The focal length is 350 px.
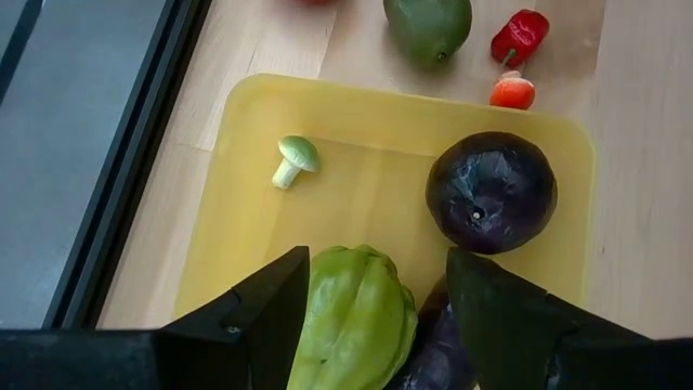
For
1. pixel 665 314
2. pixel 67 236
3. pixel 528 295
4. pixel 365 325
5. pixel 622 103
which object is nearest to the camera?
pixel 528 295

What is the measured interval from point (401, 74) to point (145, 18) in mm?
1201

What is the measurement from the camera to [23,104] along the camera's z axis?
108.2 cm

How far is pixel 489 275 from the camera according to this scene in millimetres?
82

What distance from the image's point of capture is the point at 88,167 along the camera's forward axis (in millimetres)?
1041

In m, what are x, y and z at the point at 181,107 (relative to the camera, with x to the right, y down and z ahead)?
(-0.126, -0.068, 0.261)

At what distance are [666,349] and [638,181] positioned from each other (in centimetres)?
24.3

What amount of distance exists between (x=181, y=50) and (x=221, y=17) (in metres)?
0.041

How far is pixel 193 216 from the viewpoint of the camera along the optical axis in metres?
0.246

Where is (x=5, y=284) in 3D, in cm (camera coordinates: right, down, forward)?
(-99.3, 24.6, 100.5)

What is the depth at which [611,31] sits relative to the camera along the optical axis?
9.65 inches

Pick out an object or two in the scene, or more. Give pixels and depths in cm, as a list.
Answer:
- eggplant (440, 352): 18.2 cm
- round purple vegetable (492, 192): 17.7 cm
- green pepper (352, 319): 16.9 cm
- small green mushroom (295, 159): 22.7 cm

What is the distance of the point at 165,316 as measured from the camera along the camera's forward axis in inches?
9.23

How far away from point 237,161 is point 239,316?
172mm

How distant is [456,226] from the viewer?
7.51 inches

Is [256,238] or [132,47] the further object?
[132,47]

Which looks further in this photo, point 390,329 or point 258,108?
point 258,108

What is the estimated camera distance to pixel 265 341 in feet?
0.218
